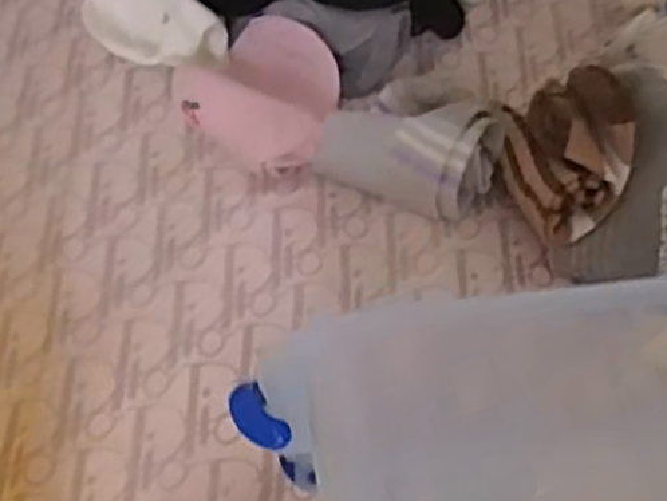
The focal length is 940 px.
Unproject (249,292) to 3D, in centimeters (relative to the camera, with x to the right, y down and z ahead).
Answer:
(-4.5, 2.3, 51.1)

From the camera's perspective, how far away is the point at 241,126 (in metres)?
0.529

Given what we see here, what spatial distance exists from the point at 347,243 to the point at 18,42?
25.4 centimetres

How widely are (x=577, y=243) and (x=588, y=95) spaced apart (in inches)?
2.99

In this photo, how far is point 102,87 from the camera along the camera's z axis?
58.5 centimetres

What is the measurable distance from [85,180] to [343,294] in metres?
0.165

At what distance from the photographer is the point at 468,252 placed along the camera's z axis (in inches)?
20.18

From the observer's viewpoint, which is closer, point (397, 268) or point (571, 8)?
point (397, 268)

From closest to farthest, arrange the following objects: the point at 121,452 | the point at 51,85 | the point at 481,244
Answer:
the point at 121,452 < the point at 481,244 < the point at 51,85

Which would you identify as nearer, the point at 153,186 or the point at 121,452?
the point at 121,452

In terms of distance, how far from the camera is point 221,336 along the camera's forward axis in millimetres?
499

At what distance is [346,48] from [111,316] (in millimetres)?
202

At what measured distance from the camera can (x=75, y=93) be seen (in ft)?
1.913

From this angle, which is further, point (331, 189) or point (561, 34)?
point (561, 34)

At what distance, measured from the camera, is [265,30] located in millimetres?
576

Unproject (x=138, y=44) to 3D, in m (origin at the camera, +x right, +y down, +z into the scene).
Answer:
(-0.117, -0.124, 0.590)

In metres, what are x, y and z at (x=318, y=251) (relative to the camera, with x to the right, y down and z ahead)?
(-0.008, 0.001, 0.521)

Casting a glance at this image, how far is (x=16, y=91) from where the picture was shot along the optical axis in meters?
0.588

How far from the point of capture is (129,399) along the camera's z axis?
482 mm

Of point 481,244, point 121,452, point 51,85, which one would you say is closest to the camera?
point 121,452

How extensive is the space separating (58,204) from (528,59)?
0.291 metres

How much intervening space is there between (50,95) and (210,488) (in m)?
0.267

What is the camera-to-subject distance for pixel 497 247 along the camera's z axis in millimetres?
517
